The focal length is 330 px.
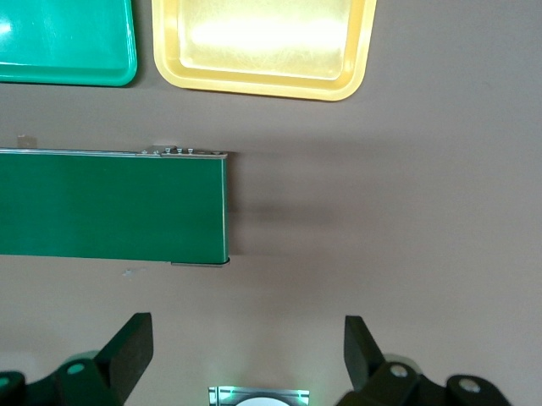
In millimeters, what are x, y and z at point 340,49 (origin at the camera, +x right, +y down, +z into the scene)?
(88, -201, 423)

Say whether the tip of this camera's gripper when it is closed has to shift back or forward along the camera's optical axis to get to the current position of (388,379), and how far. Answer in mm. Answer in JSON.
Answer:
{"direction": "back", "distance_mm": 63}

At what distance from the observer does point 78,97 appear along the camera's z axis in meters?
0.46

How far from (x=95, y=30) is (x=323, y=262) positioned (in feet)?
1.52

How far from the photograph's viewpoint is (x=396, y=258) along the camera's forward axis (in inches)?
20.68

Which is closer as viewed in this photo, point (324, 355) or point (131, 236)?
point (131, 236)

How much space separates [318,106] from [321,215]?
0.16m

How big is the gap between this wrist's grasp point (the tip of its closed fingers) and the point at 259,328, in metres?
0.45

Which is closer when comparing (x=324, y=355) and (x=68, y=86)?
(x=68, y=86)

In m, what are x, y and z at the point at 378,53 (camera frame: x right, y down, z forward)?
(0.136, -0.196, 0.422)

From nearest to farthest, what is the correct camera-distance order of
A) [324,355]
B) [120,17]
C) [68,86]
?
[120,17], [68,86], [324,355]

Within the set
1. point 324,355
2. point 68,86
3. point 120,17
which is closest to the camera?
point 120,17

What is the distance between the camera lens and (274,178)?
0.49 meters

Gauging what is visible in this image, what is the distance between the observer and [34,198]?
437mm

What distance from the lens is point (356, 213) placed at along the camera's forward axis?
1.644ft

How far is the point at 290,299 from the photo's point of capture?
0.56m

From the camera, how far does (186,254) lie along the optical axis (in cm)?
46.0

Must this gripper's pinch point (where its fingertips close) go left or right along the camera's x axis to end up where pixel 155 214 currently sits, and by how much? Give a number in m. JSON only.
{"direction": "left", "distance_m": 0.148}

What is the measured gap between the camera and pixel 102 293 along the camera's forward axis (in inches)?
22.54

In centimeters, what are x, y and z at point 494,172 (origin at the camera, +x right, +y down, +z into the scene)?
(32.1, -4.7, 47.0)

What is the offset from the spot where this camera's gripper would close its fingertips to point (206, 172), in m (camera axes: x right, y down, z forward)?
(-0.075, -0.100, 0.256)

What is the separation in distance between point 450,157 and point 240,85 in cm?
31.0

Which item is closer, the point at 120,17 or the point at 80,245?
the point at 120,17

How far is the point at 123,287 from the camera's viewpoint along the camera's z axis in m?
0.57

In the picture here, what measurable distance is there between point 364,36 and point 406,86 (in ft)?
0.30

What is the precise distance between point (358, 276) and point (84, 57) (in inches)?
20.32

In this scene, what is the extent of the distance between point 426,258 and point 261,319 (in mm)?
296
